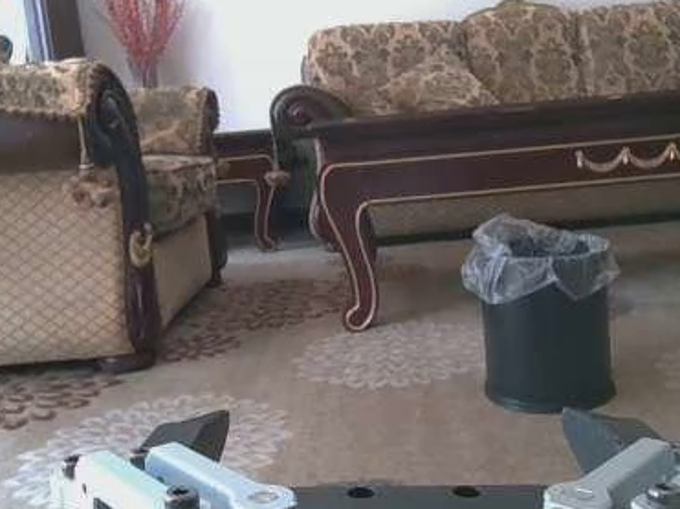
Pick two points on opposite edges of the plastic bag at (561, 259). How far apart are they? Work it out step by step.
Actual size: about 23.8 cm
Edges: (468, 259), (613, 259)
Size in the image = 613 - 468 = 145 px
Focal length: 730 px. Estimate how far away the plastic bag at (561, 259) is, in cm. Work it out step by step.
Depth = focal length * actual size / size in the image = 730 * 23.8 / 145 = 119.8 cm
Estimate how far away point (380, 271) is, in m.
2.449
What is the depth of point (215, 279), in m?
2.414
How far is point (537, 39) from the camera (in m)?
3.395
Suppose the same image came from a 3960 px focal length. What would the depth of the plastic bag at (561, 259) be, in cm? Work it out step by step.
Depth = focal length * actual size / size in the image = 3960 * 23.8 / 145 = 650.0 cm
